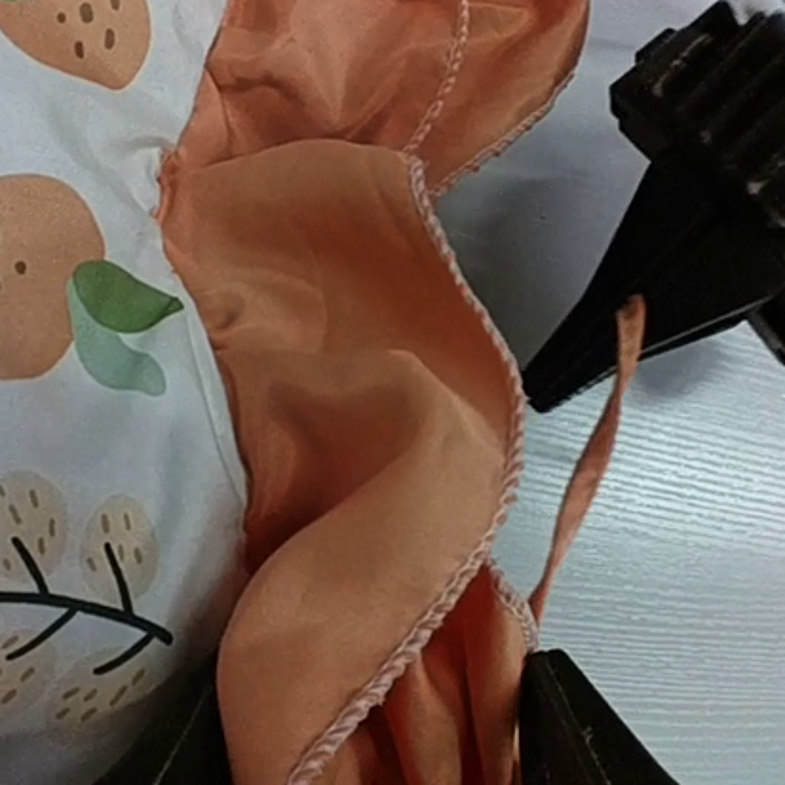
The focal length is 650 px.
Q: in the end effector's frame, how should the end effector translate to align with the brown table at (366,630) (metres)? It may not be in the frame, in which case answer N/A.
N/A
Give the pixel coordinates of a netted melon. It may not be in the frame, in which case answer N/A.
N/A
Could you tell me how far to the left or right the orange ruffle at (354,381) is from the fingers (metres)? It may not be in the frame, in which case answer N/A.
left by 0.006 m
